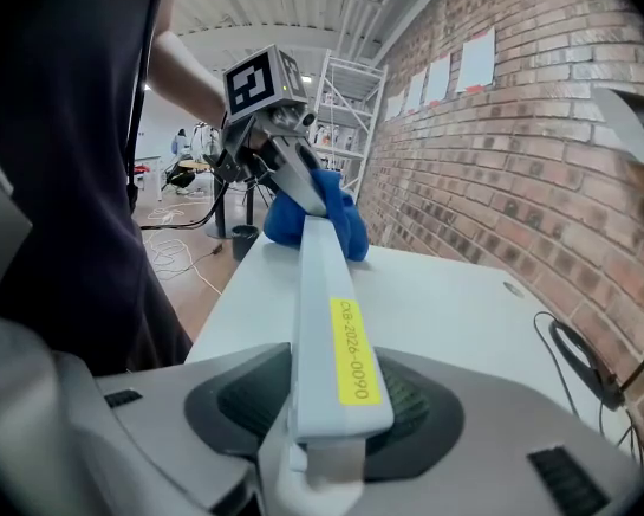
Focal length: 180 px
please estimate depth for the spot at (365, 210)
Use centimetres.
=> approximately 159.2 centimetres
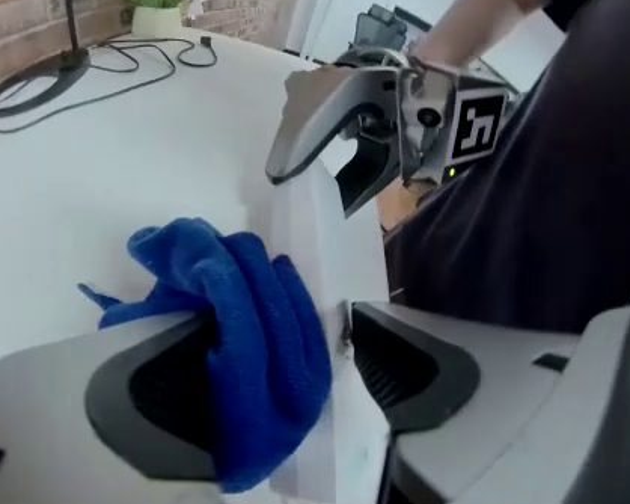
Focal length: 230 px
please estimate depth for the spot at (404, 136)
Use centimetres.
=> approximately 15.9 centimetres
